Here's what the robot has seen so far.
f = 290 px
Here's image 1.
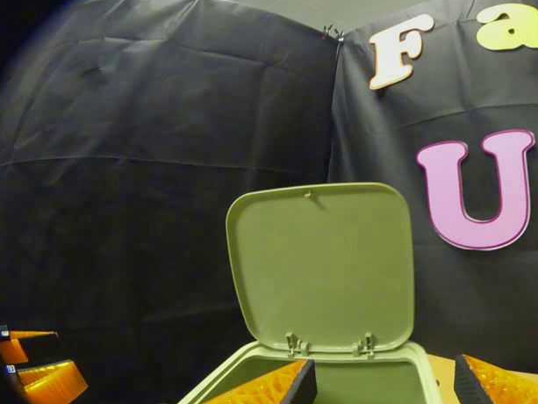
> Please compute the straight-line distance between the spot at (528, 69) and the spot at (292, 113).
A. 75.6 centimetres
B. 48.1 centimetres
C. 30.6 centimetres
A
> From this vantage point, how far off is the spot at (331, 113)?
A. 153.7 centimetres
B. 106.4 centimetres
B
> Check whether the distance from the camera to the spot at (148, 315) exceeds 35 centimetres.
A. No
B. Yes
B
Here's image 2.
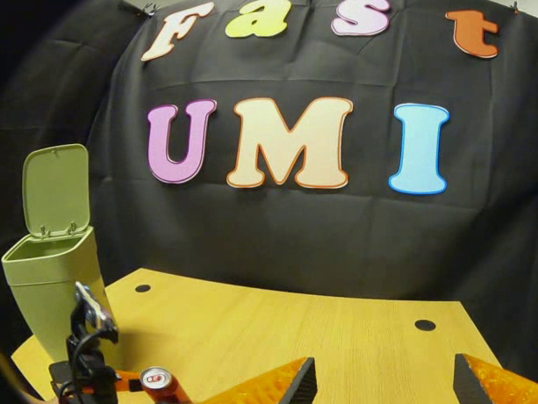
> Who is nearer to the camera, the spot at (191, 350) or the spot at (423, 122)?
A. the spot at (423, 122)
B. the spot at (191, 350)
B
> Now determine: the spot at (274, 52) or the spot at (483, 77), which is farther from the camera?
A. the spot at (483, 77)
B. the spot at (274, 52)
B
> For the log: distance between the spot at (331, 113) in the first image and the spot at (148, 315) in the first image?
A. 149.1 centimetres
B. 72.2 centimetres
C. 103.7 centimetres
C
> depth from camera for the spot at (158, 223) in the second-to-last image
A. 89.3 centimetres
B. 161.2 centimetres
A
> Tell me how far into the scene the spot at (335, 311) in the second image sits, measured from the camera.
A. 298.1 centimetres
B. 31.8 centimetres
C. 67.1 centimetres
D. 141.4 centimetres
C
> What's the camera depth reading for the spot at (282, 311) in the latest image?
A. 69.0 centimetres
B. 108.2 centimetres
A
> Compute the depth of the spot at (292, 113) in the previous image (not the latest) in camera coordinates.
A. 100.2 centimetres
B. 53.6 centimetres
A
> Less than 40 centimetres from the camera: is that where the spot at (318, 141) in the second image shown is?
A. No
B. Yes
A
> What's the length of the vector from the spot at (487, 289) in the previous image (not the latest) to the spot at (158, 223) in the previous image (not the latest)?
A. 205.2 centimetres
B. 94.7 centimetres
B
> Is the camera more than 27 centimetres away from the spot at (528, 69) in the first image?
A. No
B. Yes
B
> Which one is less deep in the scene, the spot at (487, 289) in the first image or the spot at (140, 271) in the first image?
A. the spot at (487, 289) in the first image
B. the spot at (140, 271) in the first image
A
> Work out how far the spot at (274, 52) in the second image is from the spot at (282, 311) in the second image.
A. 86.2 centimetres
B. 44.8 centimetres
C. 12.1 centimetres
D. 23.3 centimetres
A
